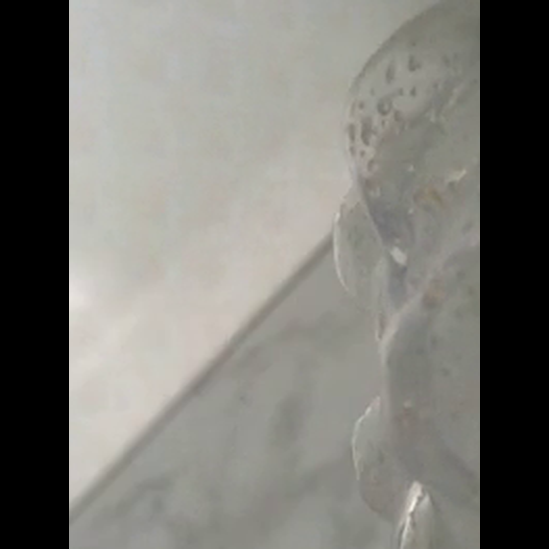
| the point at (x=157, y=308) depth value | 60.6cm. |
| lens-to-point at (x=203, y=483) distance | 55.2cm. |
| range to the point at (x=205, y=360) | 63.9cm. |
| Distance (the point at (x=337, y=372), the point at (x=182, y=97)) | 21.1cm. |
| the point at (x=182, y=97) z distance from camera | 56.6cm. |
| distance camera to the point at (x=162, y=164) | 57.4cm. |
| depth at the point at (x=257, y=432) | 55.3cm. |
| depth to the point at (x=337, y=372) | 54.6cm. |
